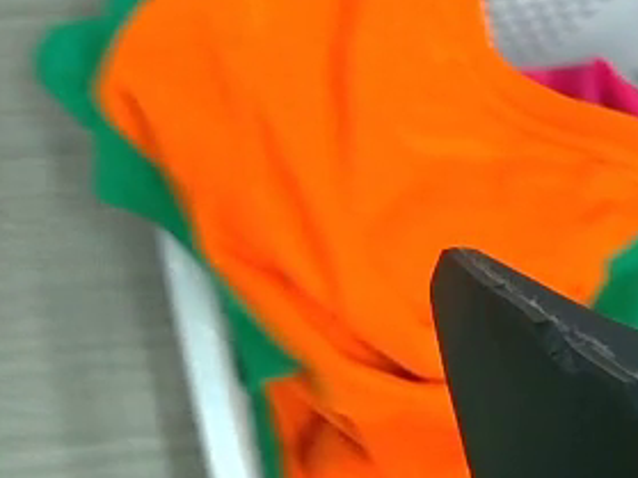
measured depth of the orange shirt located at column 376, row 113	30.1 centimetres
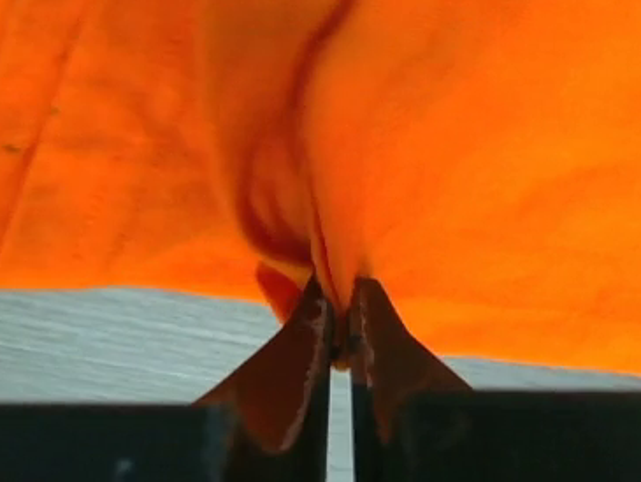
measured depth of the orange t-shirt located at column 571, row 99	13.5 centimetres
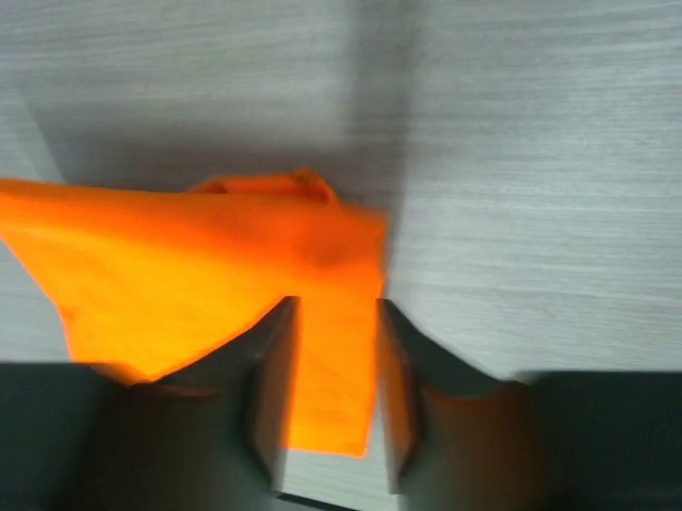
measured depth of pixel column 393, row 252	21.1 centimetres
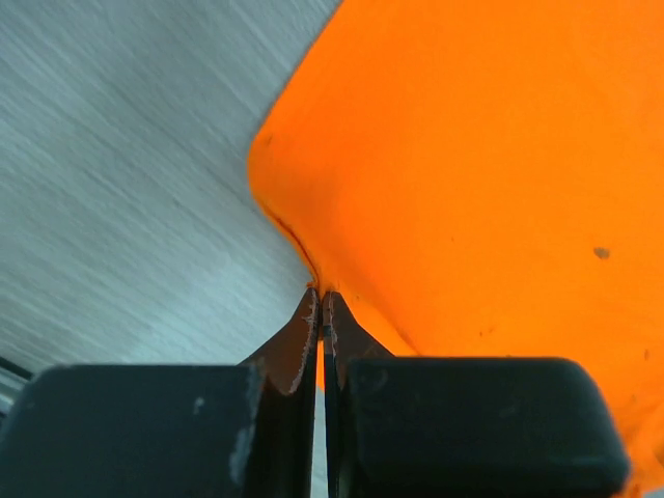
measured depth of pixel column 449, row 300	30.6 centimetres
